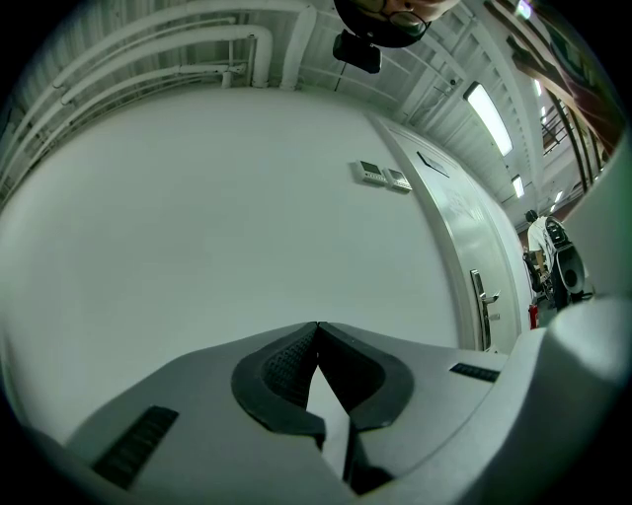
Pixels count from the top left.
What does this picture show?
It shows a gripper in front of a white wall and a door, inside a room with exposed ceiling pipes.
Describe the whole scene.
A wide fisheye view looks past a gripper with black fingers toward a plain white wall and a closed door. White pipes and bright lights run along the ceiling, and part of a person's face with glasses shows at the top. More of the room can be seen in the background on the right.
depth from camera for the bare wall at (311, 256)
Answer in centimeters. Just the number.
26.6
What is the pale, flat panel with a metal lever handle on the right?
It is a door.
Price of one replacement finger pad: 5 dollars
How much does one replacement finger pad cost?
One replacement finger pad costs 5 dollars.
